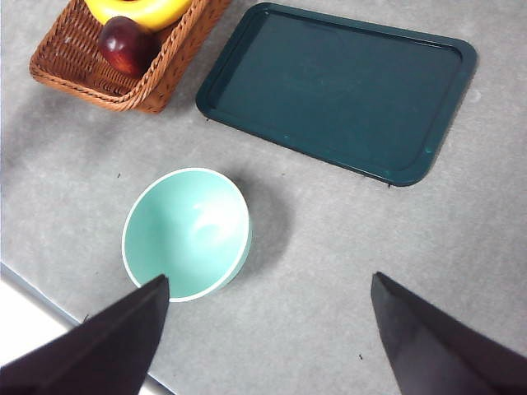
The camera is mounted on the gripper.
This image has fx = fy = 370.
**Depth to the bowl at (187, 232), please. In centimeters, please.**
It's 38.1 centimeters away.

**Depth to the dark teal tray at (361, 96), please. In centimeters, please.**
It's 37.8 centimeters away.

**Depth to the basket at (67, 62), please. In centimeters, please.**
It's 47.6 centimeters away.

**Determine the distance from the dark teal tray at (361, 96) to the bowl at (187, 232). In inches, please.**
They're about 8.9 inches apart.

